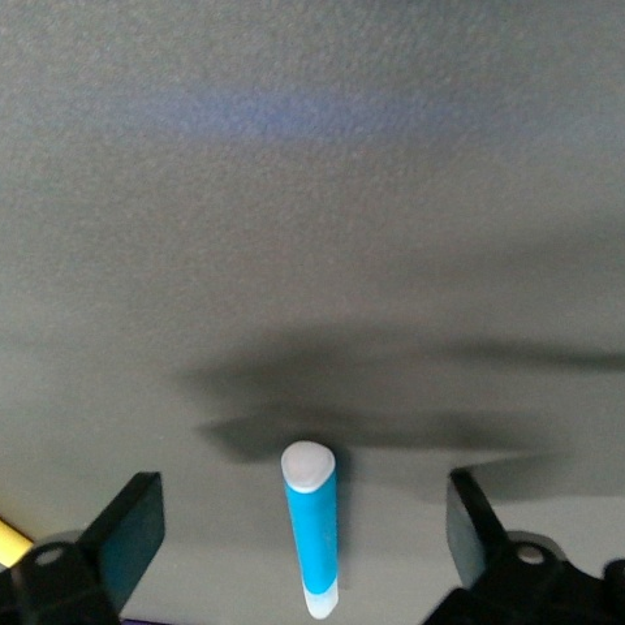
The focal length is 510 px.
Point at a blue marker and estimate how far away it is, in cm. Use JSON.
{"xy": [313, 527], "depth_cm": 14.7}
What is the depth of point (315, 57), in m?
0.071
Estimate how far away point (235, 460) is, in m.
0.161
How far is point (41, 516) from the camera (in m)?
0.238
